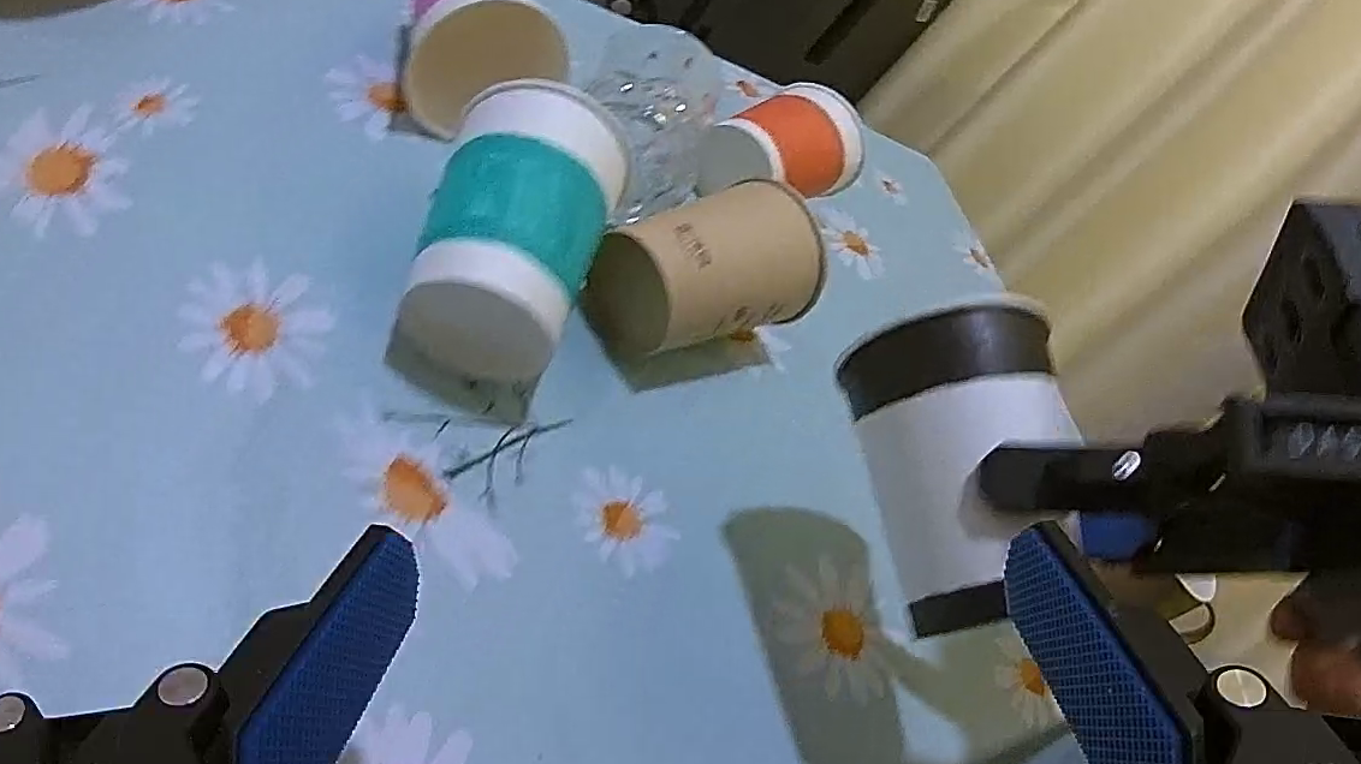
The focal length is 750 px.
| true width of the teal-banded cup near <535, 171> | 2.3 inches. |
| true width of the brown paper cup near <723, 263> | 2.1 inches. |
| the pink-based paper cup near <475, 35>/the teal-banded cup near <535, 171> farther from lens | The pink-based paper cup. |
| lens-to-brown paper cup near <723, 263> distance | 11.4 inches. |
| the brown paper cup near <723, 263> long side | 4.2 inches. |
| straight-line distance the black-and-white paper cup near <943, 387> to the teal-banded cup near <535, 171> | 5.8 inches. |
